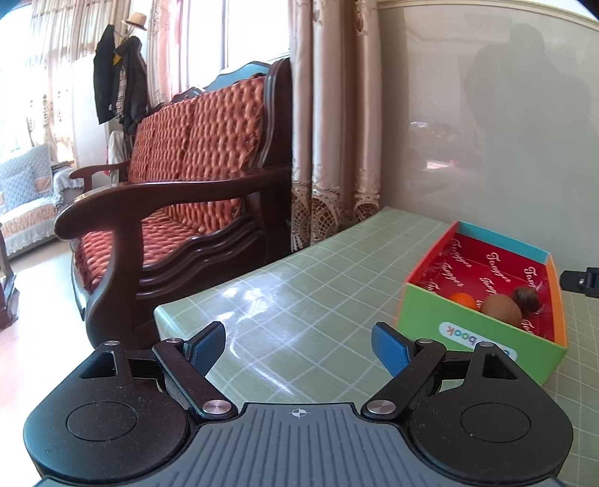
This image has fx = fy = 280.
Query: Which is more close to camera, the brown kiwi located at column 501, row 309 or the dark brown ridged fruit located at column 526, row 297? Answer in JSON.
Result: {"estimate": "brown kiwi"}
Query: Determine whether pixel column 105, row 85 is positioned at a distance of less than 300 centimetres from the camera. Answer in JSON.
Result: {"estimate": true}
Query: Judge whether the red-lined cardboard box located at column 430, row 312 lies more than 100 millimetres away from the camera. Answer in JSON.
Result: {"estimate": true}
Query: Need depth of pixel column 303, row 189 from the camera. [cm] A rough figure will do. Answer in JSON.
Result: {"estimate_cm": 63}
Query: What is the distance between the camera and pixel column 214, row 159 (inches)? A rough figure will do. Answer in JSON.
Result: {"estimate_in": 32}
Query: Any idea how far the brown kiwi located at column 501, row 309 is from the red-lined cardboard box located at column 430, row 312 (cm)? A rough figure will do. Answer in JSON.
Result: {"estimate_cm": 8}
